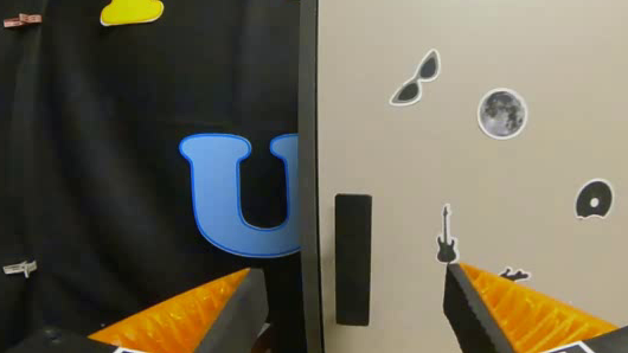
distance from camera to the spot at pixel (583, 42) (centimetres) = 27.0
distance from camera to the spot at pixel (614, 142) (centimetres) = 27.8
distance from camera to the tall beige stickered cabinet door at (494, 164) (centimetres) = 30.9
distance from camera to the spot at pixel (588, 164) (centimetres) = 28.8
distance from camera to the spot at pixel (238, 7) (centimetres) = 77.9
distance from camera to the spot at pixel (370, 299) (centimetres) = 35.1
